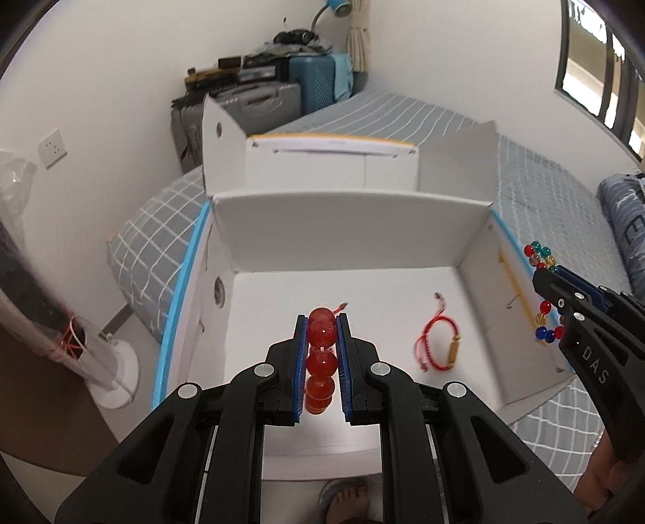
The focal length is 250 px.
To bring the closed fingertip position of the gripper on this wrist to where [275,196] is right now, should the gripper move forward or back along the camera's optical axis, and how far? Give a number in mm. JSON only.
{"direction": "forward", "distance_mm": 101}

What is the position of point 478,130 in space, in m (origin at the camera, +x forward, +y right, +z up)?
(0.258, 0.222, 0.188)

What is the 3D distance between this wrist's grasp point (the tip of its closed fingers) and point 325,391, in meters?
0.037

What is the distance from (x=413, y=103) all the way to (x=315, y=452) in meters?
1.292

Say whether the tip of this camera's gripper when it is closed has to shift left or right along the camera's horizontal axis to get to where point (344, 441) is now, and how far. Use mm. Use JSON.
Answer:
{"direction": "right", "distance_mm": 22}

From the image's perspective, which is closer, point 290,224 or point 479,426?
point 479,426

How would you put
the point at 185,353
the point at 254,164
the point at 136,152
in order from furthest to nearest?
the point at 136,152 > the point at 254,164 > the point at 185,353

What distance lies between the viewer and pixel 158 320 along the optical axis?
0.963 ft

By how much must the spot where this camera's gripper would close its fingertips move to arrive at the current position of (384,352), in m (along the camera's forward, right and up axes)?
(0.124, 0.070, -0.061)

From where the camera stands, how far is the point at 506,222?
17.78 inches

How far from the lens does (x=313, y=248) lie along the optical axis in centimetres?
29.0

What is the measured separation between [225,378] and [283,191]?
20.0 centimetres

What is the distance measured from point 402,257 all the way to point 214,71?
850mm

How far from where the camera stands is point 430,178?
416mm

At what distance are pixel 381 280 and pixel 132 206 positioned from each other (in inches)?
34.20

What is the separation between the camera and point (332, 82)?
881 mm

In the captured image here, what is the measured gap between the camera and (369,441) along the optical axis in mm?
192

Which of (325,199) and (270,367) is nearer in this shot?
(270,367)

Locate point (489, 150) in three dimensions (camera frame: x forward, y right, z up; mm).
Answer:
(245, 222, 150)

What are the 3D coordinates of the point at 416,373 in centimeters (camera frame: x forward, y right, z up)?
(23.7, 10.4, -11.8)

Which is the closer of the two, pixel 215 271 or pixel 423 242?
pixel 215 271

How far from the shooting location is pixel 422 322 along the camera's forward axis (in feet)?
0.911

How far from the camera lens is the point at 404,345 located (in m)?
0.259

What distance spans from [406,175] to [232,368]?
45.3 centimetres

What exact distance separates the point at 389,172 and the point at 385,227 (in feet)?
0.773

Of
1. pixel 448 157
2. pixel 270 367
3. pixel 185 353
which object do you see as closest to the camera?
pixel 270 367

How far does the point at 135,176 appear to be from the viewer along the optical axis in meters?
0.641
